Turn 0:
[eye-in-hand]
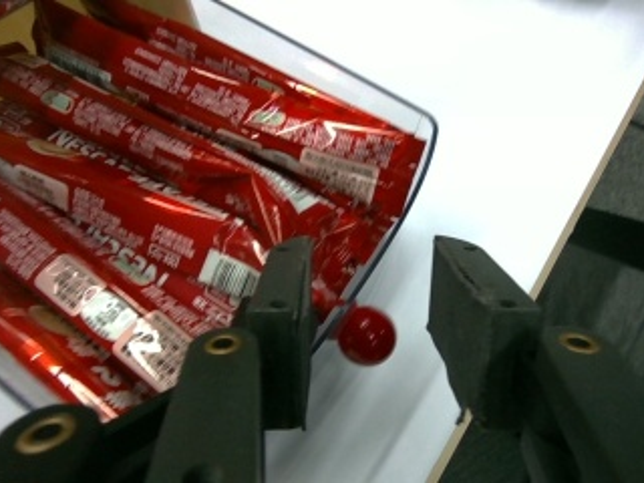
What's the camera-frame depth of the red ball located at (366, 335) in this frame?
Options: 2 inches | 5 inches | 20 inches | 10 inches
5 inches

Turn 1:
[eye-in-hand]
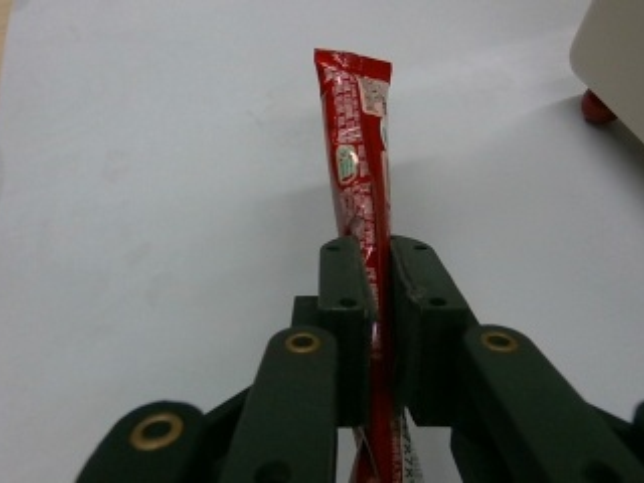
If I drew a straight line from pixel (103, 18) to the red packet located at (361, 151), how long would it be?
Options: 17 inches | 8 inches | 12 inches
8 inches

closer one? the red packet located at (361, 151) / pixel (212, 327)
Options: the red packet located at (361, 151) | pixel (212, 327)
the red packet located at (361, 151)

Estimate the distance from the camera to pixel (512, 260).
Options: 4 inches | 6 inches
6 inches

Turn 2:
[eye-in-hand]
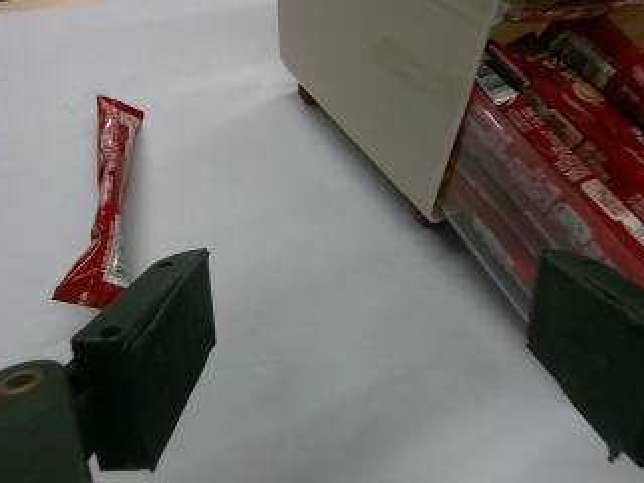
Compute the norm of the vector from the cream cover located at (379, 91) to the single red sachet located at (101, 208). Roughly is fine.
5 inches

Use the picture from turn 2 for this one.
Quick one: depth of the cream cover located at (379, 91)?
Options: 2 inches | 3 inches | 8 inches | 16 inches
8 inches

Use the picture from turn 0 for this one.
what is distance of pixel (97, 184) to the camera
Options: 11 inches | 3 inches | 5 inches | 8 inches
5 inches

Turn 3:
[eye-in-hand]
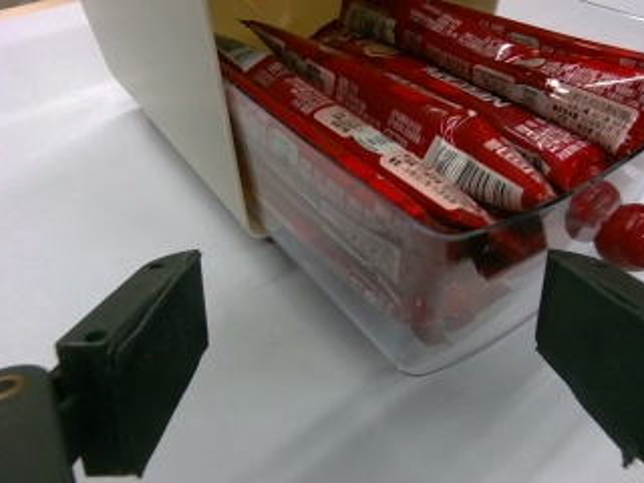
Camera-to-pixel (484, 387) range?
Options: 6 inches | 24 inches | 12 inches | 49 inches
6 inches

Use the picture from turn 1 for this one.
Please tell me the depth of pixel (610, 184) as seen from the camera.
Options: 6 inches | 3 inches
6 inches

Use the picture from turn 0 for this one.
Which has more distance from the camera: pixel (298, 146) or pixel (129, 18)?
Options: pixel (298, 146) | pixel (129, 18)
pixel (129, 18)

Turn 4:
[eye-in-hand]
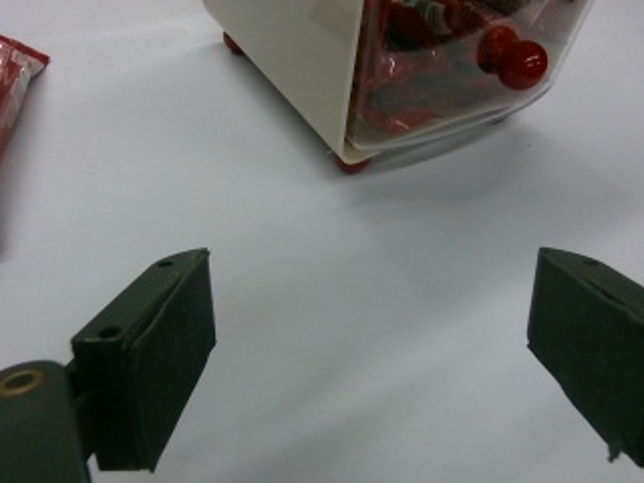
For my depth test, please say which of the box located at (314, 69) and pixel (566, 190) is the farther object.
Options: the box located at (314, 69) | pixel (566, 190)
pixel (566, 190)

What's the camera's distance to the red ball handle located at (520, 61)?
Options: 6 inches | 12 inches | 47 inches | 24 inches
6 inches

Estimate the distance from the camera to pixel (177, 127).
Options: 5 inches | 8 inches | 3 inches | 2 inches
8 inches

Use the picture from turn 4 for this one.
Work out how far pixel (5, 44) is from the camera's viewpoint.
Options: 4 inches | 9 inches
9 inches

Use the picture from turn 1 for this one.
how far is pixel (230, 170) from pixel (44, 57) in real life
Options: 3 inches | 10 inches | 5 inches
5 inches

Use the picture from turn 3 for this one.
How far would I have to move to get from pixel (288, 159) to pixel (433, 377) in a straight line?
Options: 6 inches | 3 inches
3 inches

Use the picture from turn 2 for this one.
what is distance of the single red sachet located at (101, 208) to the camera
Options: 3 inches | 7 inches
7 inches

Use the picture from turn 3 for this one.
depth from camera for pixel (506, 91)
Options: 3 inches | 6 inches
6 inches

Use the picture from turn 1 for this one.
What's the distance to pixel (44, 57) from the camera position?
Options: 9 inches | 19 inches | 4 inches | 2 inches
9 inches

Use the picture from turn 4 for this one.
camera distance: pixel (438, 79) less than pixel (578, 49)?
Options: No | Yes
Yes

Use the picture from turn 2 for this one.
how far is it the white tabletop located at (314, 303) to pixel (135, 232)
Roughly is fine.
4 inches

